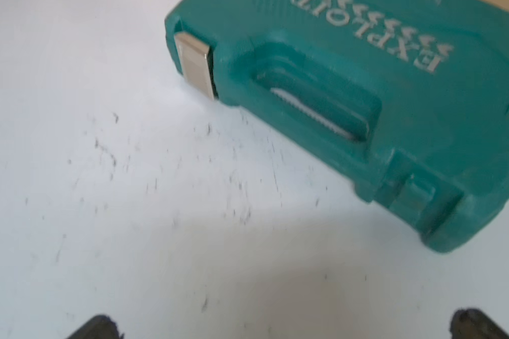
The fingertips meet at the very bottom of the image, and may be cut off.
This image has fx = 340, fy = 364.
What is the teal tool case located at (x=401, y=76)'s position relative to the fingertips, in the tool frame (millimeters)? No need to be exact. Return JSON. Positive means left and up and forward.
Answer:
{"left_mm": -77, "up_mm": 27, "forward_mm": 148}
